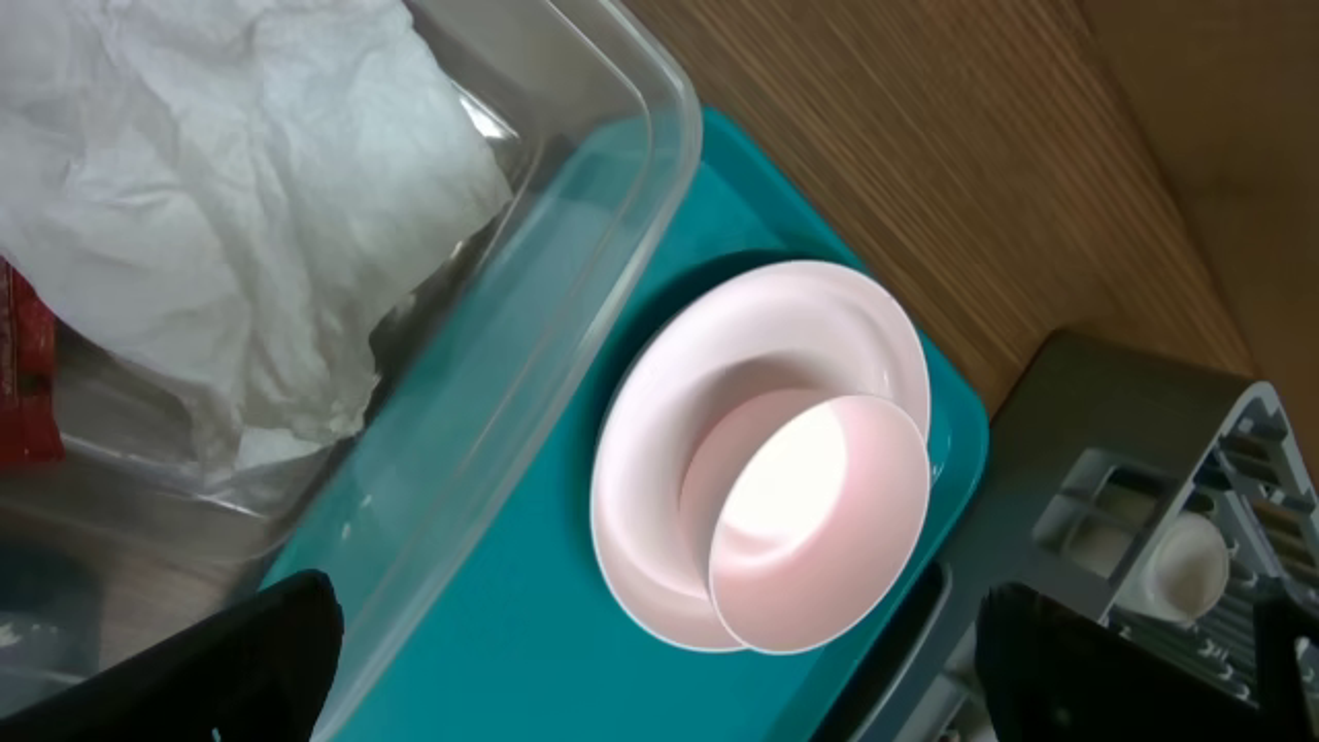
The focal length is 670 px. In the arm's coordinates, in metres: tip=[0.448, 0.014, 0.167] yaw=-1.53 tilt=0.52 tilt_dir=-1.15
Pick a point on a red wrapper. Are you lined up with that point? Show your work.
Red wrapper: pixel (34, 361)
Going straight down, the gripper lands at: (438, 357)
Offset right in the image ~ -0.100 m
Offset up in the image ~ 0.016 m
Image right, in the arm's axes = (cos(yaw), sin(yaw)) = (cos(-1.53), sin(-1.53)) = (0.041, -0.999)
Image up, in the arm's axes = (-sin(yaw), cos(yaw)) = (0.999, 0.041)
Move = offset right * image right + offset up * image up = -0.100 * (0.041, -0.999) + 0.016 * (0.999, 0.041) = (0.012, 0.101) m
Target = tip + move = (0.448, 0.014) + (0.012, 0.101) = (0.460, 0.115) m
Length of the move = sqrt(0.012**2 + 0.101**2) = 0.102 m
Lined up (within 0.02 m)? 0.102 >= 0.02, so no
